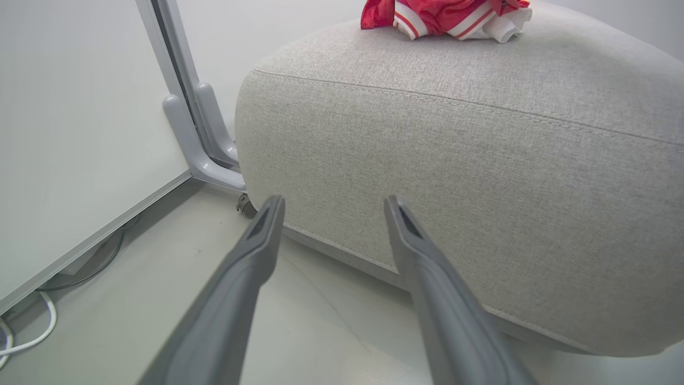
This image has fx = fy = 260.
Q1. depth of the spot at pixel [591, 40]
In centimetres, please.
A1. 26.4

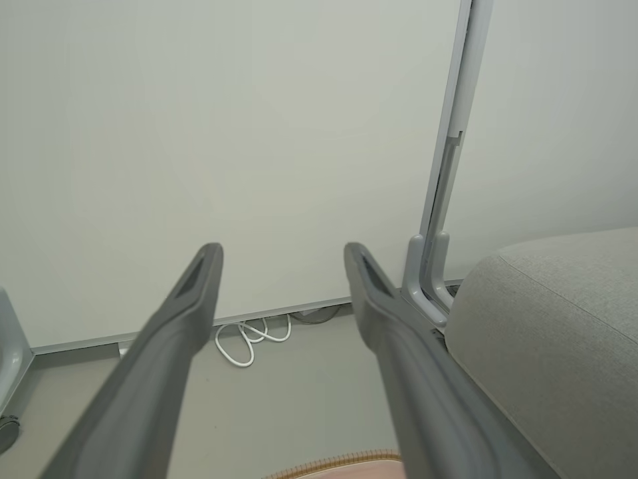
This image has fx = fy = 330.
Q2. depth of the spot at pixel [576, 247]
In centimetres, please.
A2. 57.9

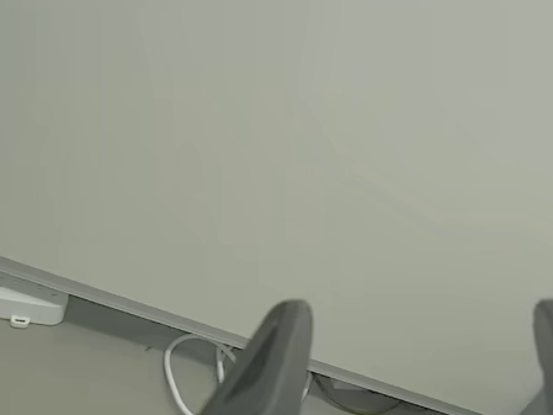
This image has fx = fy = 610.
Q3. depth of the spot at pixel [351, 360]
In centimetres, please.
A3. 82.9

